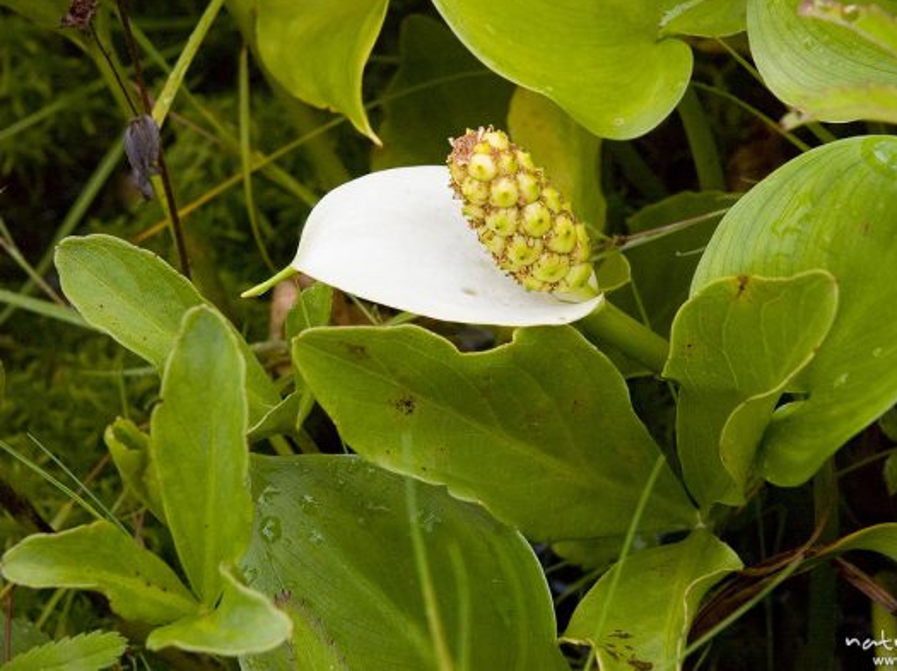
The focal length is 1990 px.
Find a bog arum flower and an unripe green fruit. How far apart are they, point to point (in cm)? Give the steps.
Bog arum flower: pixel (448, 253), depth: about 25.1 cm
Unripe green fruit: pixel (520, 214), depth: about 24.3 cm
Difference in the image plane: about 1.0 cm
Depth difference = 25.1 - 24.3 = 0.8 cm
Straight-line distance = sqrt(difference in the image plane^2 + depth difference^2) = sqrt(1.0^2 + 0.8^2) = 1.3 cm
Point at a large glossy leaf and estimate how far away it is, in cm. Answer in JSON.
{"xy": [496, 425], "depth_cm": 25.2}
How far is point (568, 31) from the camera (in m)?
0.266
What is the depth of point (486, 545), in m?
0.255
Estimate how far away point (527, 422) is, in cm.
25.3
